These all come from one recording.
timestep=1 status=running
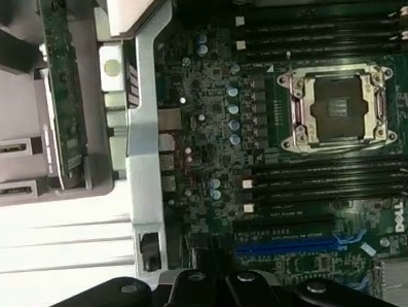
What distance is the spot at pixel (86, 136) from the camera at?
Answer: Depth: 35.1 cm.
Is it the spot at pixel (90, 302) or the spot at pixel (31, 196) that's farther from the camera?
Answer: The spot at pixel (31, 196) lies farther out.
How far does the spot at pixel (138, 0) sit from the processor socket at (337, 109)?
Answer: My estimate is 21.9 cm.
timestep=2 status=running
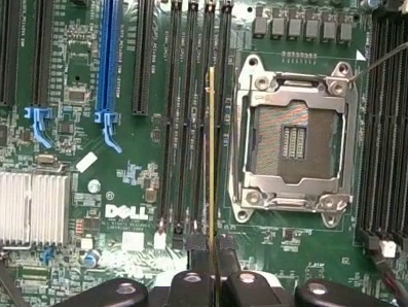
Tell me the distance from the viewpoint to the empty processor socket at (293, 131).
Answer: Close to 25.1 cm.
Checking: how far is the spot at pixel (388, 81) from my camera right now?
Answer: It's roughly 24.8 cm from the lens.
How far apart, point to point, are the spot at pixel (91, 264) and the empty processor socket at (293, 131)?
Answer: It's about 14.9 cm.
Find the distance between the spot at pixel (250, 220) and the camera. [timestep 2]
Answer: Its depth is about 25.7 cm.
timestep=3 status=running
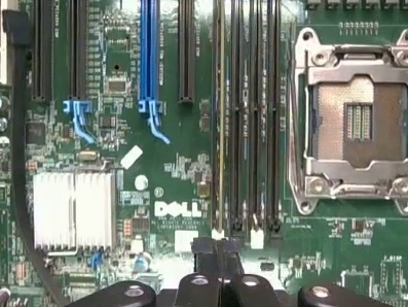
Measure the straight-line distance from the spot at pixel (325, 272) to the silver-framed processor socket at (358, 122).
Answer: Looks like 8.6 cm.
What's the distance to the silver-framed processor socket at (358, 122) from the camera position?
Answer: The camera is 22.5 cm from the silver-framed processor socket at (358, 122).
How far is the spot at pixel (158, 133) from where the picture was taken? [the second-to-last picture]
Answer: About 24.9 cm.
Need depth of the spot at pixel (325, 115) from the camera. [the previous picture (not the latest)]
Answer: Approximately 25.0 cm.
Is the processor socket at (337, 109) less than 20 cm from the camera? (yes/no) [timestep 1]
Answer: no
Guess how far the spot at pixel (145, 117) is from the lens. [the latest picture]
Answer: That's 22.8 cm.
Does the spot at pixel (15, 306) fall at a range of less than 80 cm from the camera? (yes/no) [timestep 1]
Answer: yes
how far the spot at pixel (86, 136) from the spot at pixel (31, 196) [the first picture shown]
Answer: I'd say 6.9 cm.
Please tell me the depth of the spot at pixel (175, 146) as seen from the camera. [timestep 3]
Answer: The spot at pixel (175, 146) sits about 22.9 cm away.
